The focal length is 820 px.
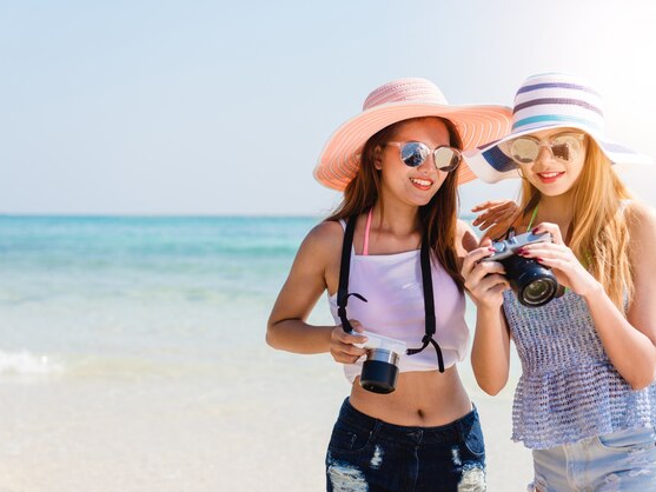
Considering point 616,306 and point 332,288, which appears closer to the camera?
point 616,306

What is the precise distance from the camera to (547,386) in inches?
87.4

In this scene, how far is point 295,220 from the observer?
52167 millimetres

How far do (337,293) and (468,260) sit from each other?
1.84ft

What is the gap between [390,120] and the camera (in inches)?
105

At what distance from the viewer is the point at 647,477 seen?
2.00m

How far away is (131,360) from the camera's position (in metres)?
7.25

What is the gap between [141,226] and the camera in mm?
42102

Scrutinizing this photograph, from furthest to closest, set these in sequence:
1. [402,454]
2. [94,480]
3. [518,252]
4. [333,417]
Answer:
[333,417], [94,480], [402,454], [518,252]

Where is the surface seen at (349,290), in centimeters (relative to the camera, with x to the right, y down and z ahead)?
(7, 14, 259)

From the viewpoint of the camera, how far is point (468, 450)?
8.10 ft

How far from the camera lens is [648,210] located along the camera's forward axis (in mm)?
2172

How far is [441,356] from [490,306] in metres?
0.33

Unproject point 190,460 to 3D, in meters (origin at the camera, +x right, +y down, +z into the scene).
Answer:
(-0.81, 1.26, 4.78)

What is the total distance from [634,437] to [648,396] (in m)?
0.12

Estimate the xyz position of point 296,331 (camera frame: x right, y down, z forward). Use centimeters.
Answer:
(-10, 27, 258)

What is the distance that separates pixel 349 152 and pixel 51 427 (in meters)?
3.39

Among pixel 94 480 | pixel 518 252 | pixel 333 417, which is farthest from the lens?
pixel 333 417

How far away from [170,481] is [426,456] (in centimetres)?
244

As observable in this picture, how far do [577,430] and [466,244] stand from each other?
0.81 metres

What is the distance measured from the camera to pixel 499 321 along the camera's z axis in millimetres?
2260

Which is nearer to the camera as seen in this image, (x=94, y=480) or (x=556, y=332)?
(x=556, y=332)

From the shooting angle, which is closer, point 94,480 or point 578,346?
point 578,346
